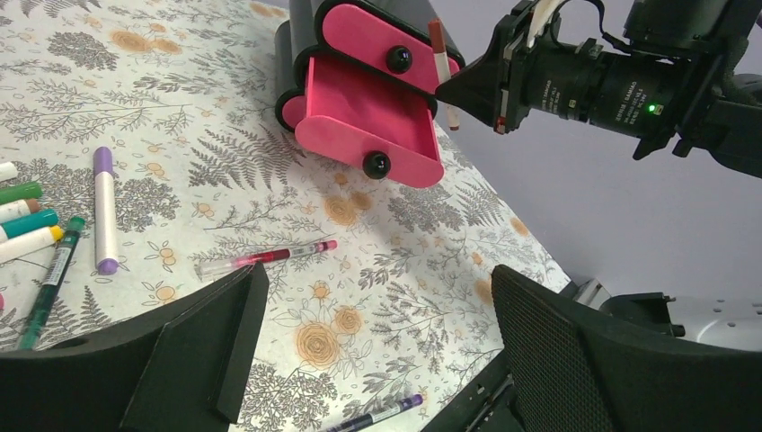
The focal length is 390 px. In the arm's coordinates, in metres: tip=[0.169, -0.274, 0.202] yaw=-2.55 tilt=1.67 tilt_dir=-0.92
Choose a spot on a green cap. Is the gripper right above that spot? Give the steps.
Green cap: pixel (27, 191)
Going straight down, the gripper lands at: (233, 422)
Gap right in the image ≈ -0.187 m
Gap up in the image ≈ 0.120 m
Image right, in the arm's axes = (cos(yaw), sin(yaw)) = (cos(-2.55), sin(-2.55)) = (-0.830, -0.558)
Image up, in the arm's axes = (-sin(yaw), cos(yaw)) = (0.558, -0.830)
Move = gap right × image right + gap up × image up = -0.187 × (-0.830, -0.558) + 0.120 × (0.558, -0.830) = (0.222, 0.005) m
Target = tip + move = (0.169, -0.274) + (0.222, 0.005) = (0.391, -0.269) m
Distance to move = √(0.222² + 0.005²) = 0.222 m
Lined up (within 0.02 m)? 0.222 ≥ 0.02, so no
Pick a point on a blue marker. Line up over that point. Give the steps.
Blue marker: pixel (22, 225)
Going straight down, the gripper lands at: (233, 422)
Gap right in the image ≈ -0.174 m
Gap up in the image ≈ 0.091 m
Image right, in the arm's axes = (cos(yaw), sin(yaw)) = (cos(-2.55), sin(-2.55)) = (-0.830, -0.558)
Image up, in the arm's axes = (-sin(yaw), cos(yaw)) = (0.558, -0.830)
Move = gap right × image right + gap up × image up = -0.174 × (-0.830, -0.558) + 0.091 × (0.558, -0.830) = (0.195, 0.022) m
Target = tip + move = (0.169, -0.274) + (0.195, 0.022) = (0.364, -0.252) m
Distance to move = √(0.195² + 0.022²) = 0.196 m
Lined up before the move (within 0.02 m)? 0.196 ≥ 0.02, so no
